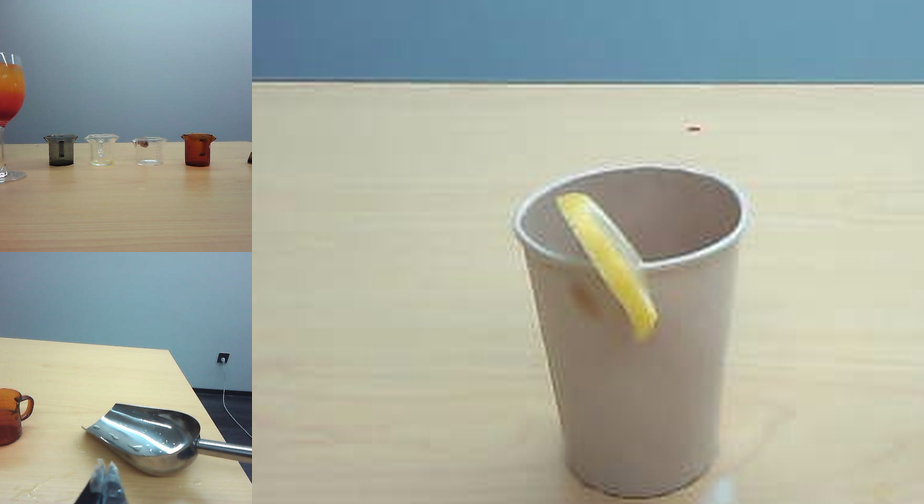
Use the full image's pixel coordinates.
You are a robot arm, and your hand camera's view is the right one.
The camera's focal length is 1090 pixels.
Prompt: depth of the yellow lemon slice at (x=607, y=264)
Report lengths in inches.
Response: It's roughly 12.0 in from the lens.

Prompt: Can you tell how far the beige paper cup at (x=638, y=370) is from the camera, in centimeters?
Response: 34.3 cm.

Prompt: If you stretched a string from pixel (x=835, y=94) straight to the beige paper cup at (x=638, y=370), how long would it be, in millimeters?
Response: ~421 mm

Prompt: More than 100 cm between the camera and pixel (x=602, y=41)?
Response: no

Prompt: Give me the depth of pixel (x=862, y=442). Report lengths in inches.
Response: Pixel (x=862, y=442) sits about 15.3 in away.

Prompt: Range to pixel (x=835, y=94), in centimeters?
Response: The depth is 71.0 cm.

